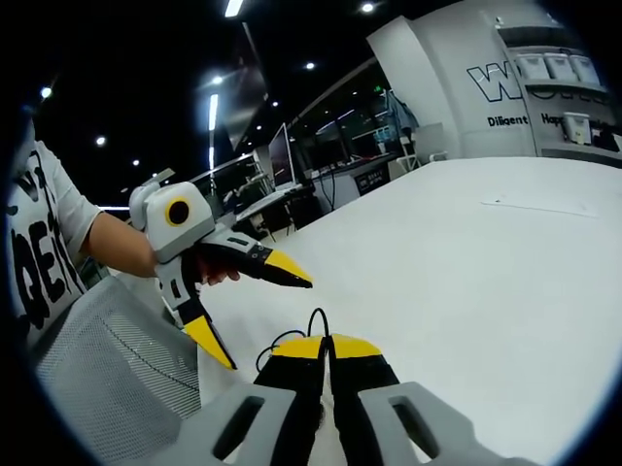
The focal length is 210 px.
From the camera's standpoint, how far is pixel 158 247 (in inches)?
6.12

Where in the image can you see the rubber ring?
(311, 320)

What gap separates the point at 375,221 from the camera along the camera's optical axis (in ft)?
1.518

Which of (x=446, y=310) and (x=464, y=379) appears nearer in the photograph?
(x=464, y=379)

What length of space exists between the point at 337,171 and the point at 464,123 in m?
1.612

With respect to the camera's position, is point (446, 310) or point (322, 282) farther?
point (322, 282)

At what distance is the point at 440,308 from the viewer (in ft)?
0.578

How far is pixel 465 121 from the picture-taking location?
155.7cm

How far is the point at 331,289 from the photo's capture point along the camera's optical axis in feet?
0.941

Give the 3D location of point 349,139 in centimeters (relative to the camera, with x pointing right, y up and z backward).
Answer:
(58.7, 200.4, -378.5)

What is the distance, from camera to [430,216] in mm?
378

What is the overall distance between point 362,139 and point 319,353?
3802mm

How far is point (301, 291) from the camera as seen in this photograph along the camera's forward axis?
1.016ft

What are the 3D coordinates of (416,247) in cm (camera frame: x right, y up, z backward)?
(15.1, -1.3, -30.0)

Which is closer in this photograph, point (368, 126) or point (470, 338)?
point (470, 338)

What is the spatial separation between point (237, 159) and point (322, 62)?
3.002m

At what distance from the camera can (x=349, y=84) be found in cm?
307.7

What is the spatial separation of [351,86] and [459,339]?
421.5cm
